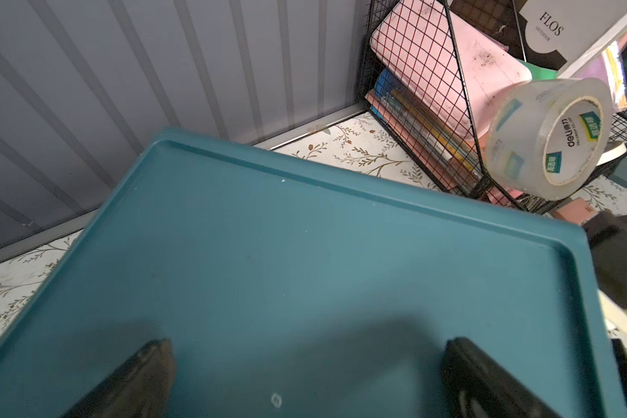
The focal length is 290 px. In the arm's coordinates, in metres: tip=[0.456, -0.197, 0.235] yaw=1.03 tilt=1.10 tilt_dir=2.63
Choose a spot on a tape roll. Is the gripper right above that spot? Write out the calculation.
Tape roll: pixel (549, 132)
Going straight down, the gripper lands at: (303, 352)
Offset right in the image: about 0.215 m
Offset up in the image: about 0.172 m
Image right, in the arm's axes = (cos(yaw), sin(yaw)) = (cos(1.03), sin(1.03)) = (0.515, 0.857)
Image up, in the arm's axes = (-sin(yaw), cos(yaw)) = (-0.857, 0.515)
Move = offset right * image right + offset up * image up = 0.215 * (0.515, 0.857) + 0.172 * (-0.857, 0.515) = (-0.037, 0.273) m
New position = tip + move = (0.456, -0.197) + (-0.037, 0.273) = (0.419, 0.076) m
Distance to move = sqrt((-0.037)^2 + 0.273^2) = 0.275 m
Lined up (within 0.02 m)? 0.275 >= 0.02, so no
